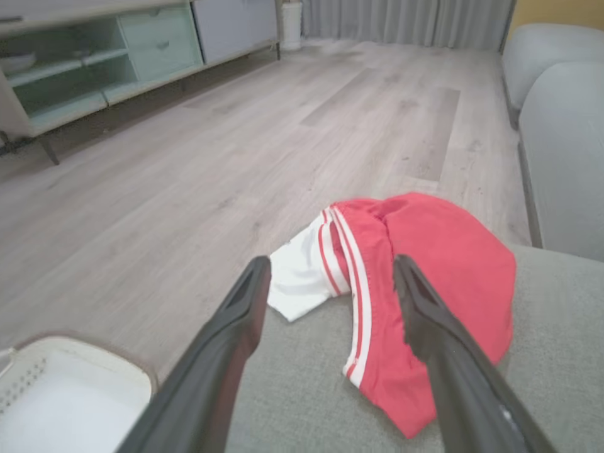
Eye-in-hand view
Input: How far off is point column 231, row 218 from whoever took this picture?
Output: 1.013 metres
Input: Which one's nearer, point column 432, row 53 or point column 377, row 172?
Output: point column 377, row 172
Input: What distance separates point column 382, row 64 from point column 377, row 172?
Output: 1.754 metres
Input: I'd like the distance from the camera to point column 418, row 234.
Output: 0.272 metres
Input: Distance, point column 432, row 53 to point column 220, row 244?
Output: 2.853 metres
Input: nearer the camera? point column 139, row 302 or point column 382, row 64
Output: point column 139, row 302
